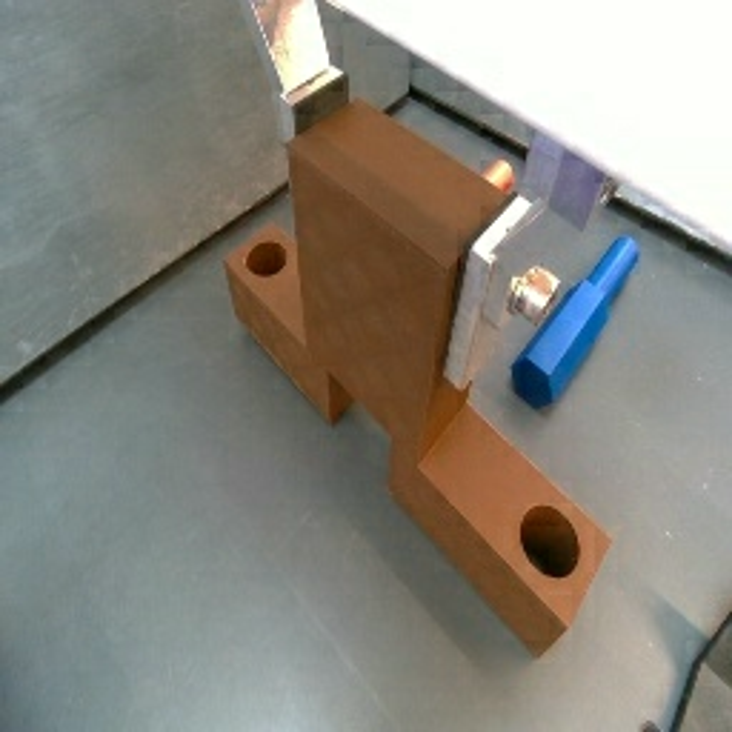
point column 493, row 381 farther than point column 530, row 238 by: 0.112 m.
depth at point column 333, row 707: 0.152 m.
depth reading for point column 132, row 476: 0.198 m.
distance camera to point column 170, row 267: 0.265 m.
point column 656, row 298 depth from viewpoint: 0.244 m.
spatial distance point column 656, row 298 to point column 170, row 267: 0.277 m.
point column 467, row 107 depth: 0.335 m.
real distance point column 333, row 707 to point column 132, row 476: 0.114 m.
